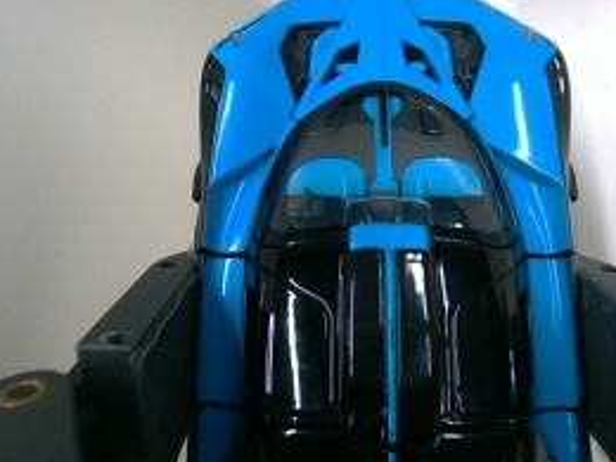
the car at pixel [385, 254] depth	7 centimeters
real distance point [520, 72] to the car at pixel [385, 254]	4 centimeters
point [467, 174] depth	8 centimeters
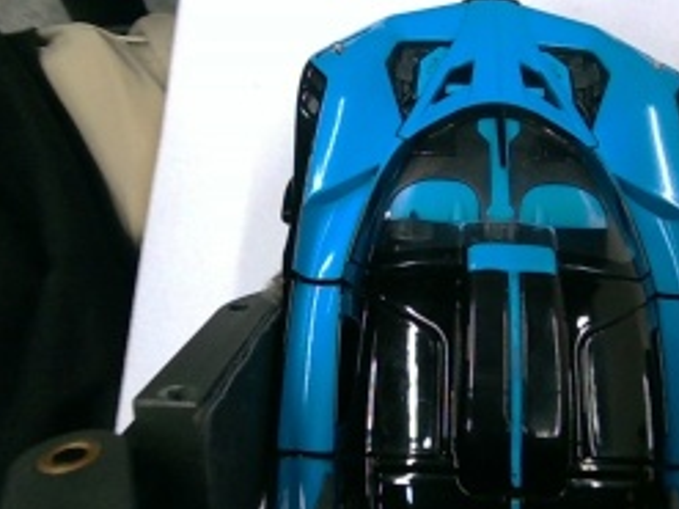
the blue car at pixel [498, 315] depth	7 centimeters
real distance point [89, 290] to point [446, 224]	17 centimeters
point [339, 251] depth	8 centimeters
